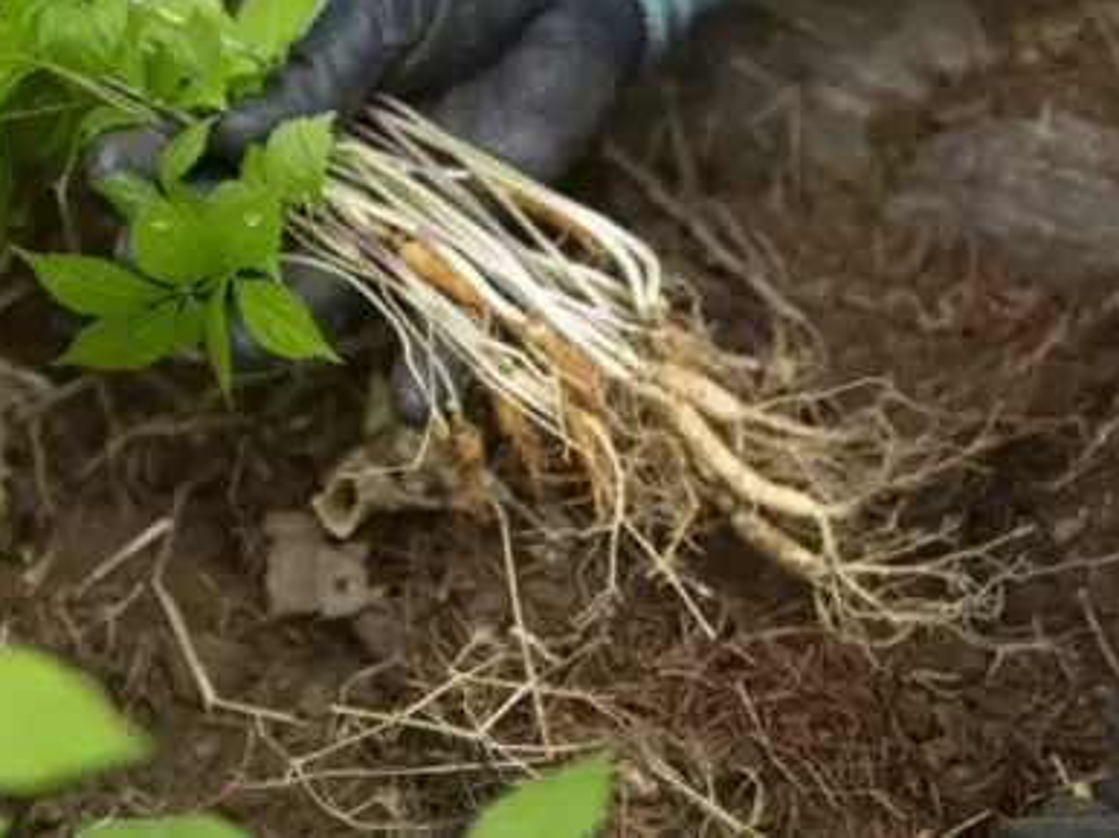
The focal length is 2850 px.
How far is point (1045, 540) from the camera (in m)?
0.814
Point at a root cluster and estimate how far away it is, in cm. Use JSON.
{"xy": [636, 387], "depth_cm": 81.9}
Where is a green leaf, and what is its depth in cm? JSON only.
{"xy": [1, 720], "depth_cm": 55.9}
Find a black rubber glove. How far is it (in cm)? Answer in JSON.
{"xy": [491, 21], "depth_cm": 85.6}
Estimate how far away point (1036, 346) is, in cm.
85.6
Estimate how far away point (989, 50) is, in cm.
95.1
